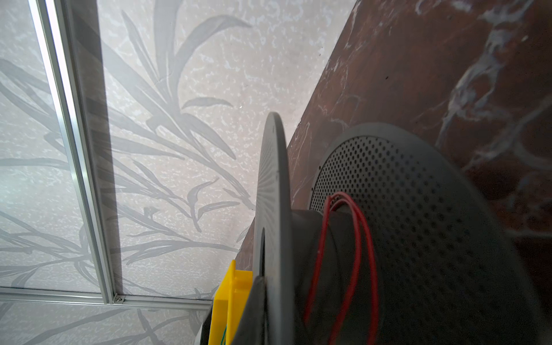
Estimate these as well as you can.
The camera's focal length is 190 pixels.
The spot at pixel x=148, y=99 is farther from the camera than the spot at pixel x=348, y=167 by 20.1 cm.
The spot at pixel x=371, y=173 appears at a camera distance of 13.7 cm.
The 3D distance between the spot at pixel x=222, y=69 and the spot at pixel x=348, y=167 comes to 28.7 cm.
